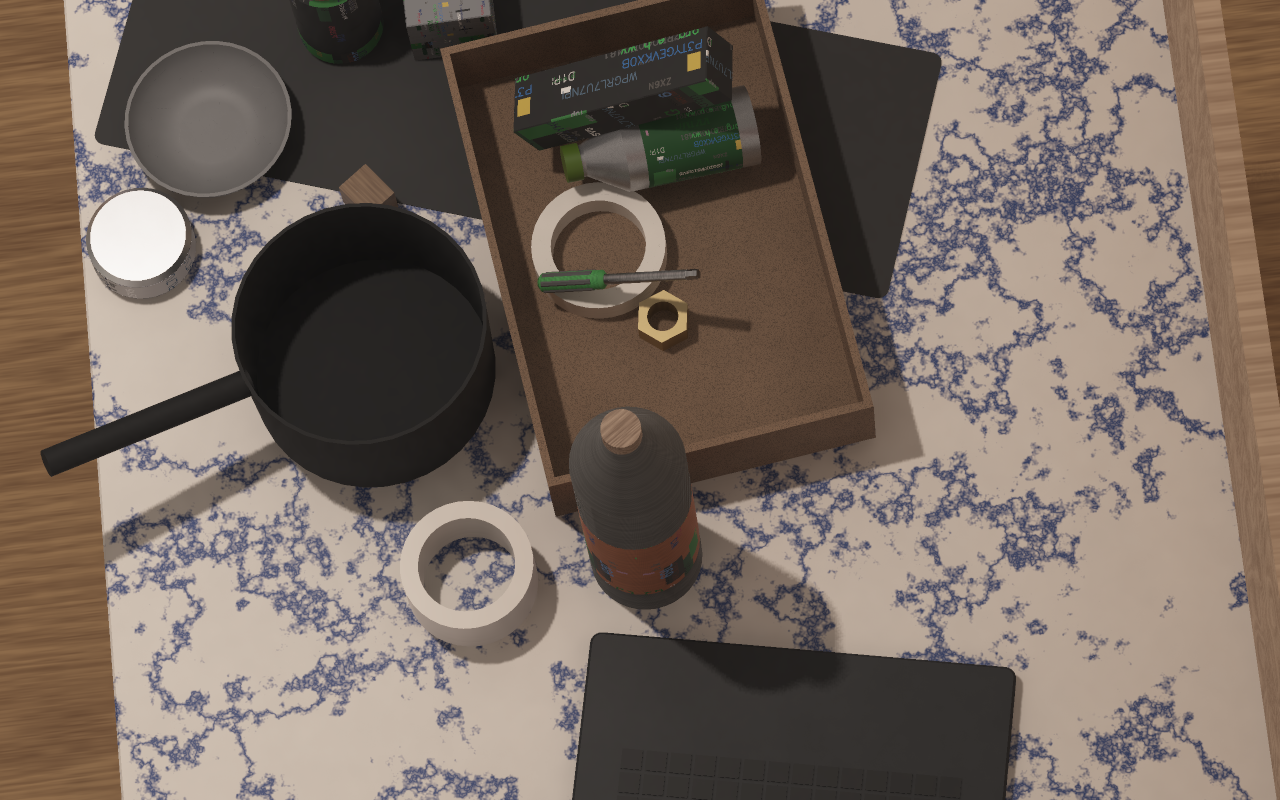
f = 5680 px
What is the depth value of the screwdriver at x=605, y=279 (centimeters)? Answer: 447 cm.
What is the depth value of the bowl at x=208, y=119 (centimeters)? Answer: 460 cm.
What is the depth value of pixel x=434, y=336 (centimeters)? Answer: 452 cm.
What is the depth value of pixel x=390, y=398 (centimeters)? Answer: 451 cm.
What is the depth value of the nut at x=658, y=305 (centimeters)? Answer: 451 cm.
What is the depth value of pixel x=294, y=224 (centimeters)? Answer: 444 cm.
